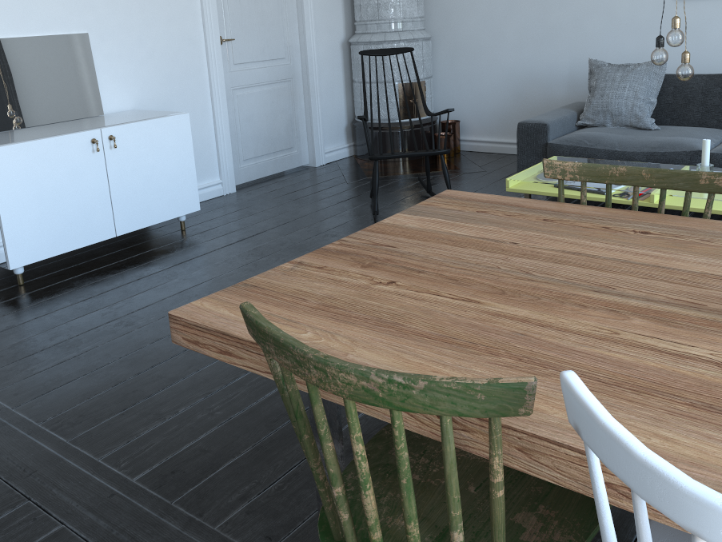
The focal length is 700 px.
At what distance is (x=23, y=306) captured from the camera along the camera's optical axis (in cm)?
337

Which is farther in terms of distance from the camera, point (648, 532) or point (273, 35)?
point (273, 35)

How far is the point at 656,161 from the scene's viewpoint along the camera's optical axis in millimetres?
4124

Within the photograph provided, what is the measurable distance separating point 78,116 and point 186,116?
65 cm

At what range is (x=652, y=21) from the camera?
16.3ft

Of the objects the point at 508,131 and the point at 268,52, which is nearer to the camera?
the point at 268,52

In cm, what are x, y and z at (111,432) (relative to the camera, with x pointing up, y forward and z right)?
(-51, 231, -79)

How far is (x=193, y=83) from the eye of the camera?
4825mm

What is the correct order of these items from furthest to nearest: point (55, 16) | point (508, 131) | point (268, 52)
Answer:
point (508, 131) → point (268, 52) → point (55, 16)

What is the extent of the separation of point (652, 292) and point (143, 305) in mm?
2508

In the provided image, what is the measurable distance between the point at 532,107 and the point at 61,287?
12.8ft

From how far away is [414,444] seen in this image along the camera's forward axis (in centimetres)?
138

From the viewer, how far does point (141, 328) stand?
304cm

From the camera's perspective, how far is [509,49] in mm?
5681

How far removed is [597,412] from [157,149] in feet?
12.1

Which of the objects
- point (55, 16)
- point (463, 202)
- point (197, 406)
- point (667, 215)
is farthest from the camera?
point (55, 16)

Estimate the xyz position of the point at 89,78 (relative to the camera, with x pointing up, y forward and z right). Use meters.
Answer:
(1.17, 4.17, -1.65)

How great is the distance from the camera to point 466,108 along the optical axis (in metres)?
6.10

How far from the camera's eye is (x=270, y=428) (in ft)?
7.47

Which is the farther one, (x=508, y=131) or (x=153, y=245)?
(x=508, y=131)

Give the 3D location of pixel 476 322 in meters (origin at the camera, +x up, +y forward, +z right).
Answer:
(-0.09, 1.22, 0.20)

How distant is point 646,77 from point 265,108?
2.82m

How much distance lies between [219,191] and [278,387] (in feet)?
14.0
